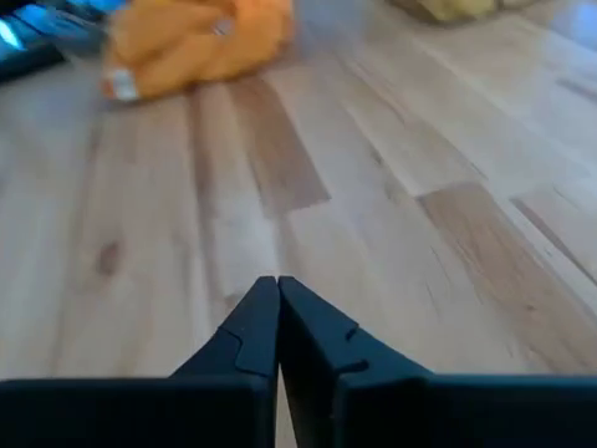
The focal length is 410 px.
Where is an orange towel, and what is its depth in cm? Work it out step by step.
Pixel: (183, 42)
Opposite edges: (106, 50), (279, 50)
Size in the image = 279 - 106 = 173 px
Actual size: about 17.8 cm
Distance from the camera = focal length * actual size / size in the image = 410 * 17.8 / 173 = 42.2 cm
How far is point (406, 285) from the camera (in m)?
0.20
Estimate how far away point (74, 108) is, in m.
0.47
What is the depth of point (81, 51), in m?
0.60
